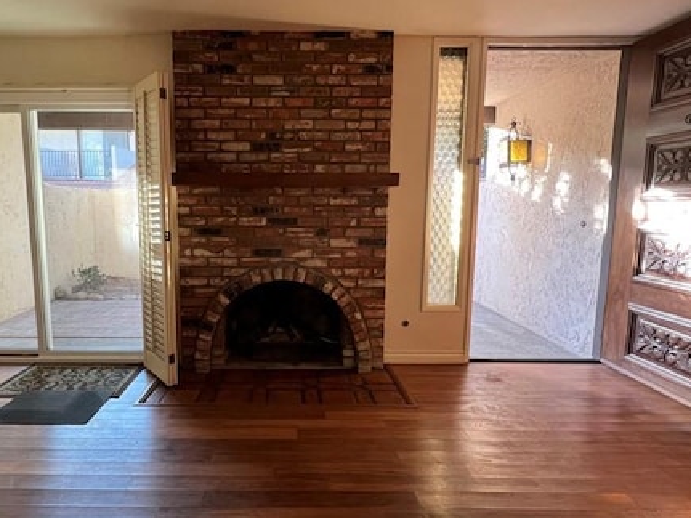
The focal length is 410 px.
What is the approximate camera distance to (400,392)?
2.87 meters

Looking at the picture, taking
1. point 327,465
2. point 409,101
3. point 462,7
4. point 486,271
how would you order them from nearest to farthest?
point 327,465
point 462,7
point 409,101
point 486,271

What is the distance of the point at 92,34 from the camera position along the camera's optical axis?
2.66 meters

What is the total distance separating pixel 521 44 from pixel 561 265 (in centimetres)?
207

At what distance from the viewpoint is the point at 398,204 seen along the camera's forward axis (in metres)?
3.21

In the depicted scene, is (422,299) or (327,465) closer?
(327,465)

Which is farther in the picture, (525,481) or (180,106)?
(180,106)

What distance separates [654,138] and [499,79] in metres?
1.67

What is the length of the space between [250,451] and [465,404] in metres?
1.41

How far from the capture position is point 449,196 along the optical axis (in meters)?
3.34

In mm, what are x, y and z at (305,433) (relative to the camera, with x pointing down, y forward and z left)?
(954, 2272, 240)

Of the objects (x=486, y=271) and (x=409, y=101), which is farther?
(x=486, y=271)

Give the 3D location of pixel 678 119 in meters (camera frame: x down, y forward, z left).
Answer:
(-0.89, 3.00, -2.06)

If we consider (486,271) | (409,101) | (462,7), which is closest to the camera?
(462,7)

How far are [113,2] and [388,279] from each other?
102 inches

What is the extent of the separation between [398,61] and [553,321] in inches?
112

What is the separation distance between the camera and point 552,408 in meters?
2.82

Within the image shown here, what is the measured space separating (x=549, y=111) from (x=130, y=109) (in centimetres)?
390

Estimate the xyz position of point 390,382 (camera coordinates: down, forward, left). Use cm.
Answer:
(87, 302, -28)

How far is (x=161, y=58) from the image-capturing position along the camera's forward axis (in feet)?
9.07

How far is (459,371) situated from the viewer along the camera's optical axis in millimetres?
3316

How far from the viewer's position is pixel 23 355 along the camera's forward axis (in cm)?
294

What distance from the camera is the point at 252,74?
2817 mm
